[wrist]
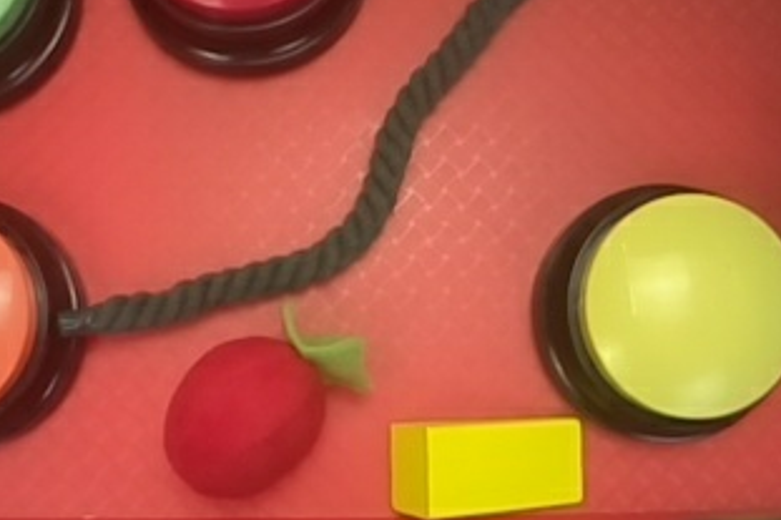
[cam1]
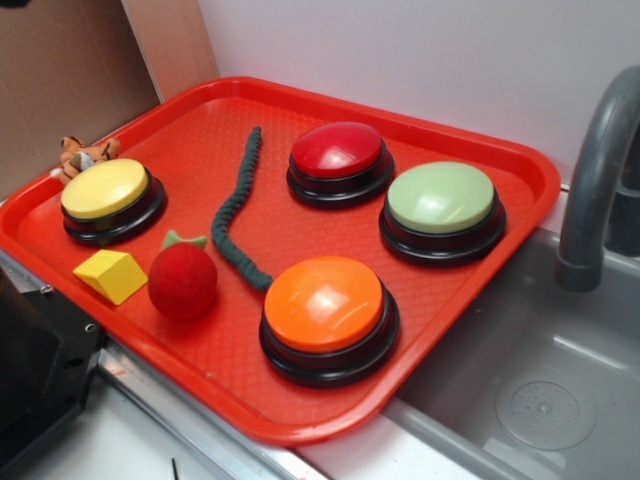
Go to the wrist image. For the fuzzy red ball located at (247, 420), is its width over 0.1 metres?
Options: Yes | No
No
